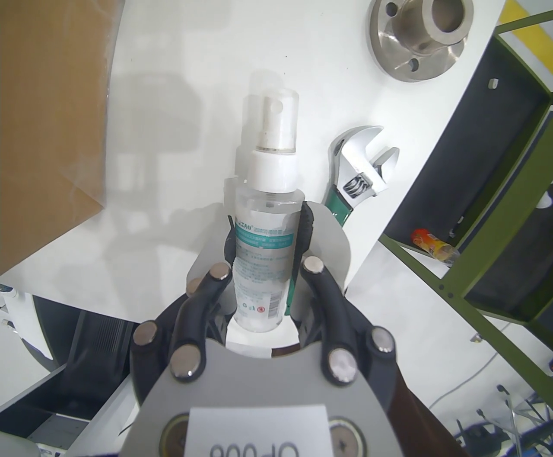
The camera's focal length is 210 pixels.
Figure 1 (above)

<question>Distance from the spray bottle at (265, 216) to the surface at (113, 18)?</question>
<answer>Around 12.5cm, point to point.</answer>
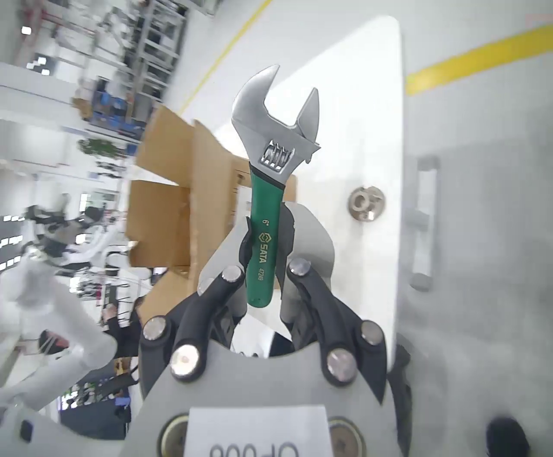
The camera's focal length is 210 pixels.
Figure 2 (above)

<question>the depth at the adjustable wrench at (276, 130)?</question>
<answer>The depth is 9.9cm.</answer>
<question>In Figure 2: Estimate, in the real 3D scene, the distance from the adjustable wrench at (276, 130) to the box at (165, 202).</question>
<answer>About 54.4cm, straight-line.</answer>
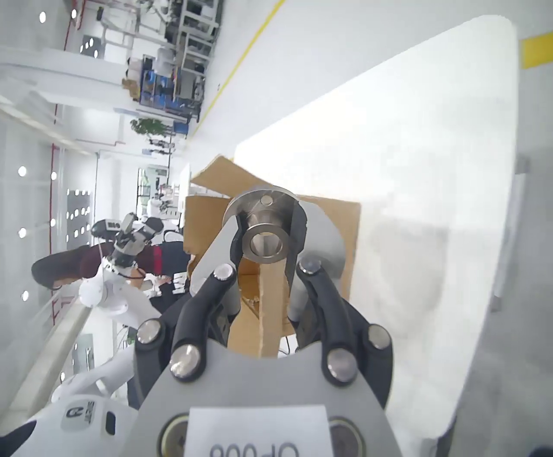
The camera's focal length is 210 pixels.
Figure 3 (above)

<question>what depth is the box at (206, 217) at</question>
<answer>I'd estimate 56.8cm.</answer>
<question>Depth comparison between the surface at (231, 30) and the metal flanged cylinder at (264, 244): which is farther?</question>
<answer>The surface at (231, 30) is more distant.</answer>
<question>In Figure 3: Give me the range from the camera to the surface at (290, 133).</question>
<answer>61.7cm, roughly.</answer>
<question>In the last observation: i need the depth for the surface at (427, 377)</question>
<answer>26.9cm or so.</answer>
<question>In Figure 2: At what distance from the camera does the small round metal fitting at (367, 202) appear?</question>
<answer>Close to 29.6cm.</answer>
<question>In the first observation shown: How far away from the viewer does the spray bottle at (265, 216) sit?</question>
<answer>The depth is 10.3cm.</answer>
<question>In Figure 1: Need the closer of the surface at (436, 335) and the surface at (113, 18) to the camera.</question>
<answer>The surface at (113, 18), it seems.</answer>
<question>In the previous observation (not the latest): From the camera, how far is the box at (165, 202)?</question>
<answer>The depth is 56.4cm.</answer>
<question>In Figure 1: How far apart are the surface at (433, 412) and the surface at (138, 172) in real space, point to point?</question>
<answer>Roughly 273.3cm.</answer>
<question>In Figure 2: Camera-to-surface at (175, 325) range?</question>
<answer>It's about 7.3cm away.</answer>
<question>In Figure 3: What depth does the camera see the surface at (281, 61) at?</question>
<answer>I'd estimate 183.0cm.</answer>
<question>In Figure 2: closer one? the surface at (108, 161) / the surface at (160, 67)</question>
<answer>The surface at (160, 67) sits closer.</answer>
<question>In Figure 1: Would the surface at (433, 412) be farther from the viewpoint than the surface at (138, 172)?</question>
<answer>Yes.</answer>
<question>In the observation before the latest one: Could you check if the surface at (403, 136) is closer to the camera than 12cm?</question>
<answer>No.</answer>
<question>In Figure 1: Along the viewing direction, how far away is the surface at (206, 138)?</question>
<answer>12.4cm.</answer>
